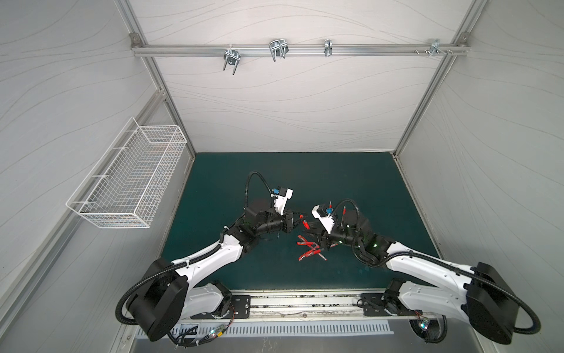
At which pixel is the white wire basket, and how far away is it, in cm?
(124, 189), 69.0 cm
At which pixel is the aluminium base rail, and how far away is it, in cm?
(272, 307), 76.3 cm
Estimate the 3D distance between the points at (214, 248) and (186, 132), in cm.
80.5
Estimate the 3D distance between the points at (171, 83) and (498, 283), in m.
1.23
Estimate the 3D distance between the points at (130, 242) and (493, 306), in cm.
100.8
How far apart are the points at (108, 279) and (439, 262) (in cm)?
93.3
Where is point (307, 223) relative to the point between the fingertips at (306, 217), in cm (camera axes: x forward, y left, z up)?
0.1, -0.6, -2.2
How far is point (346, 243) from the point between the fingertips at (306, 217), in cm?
16.4
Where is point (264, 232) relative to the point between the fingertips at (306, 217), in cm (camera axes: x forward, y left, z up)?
-8.4, 13.9, -3.2
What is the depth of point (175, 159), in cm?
75.0
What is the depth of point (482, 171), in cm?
74.2
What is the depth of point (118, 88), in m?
0.71
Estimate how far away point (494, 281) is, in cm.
43.6
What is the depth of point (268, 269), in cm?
83.7
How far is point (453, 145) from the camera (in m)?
0.87
